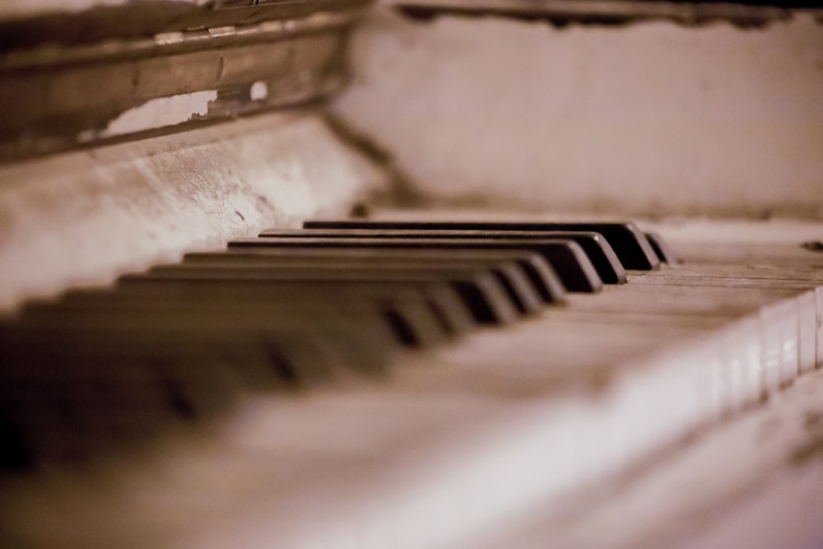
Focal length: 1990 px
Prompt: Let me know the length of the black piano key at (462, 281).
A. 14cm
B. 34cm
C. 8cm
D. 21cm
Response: C

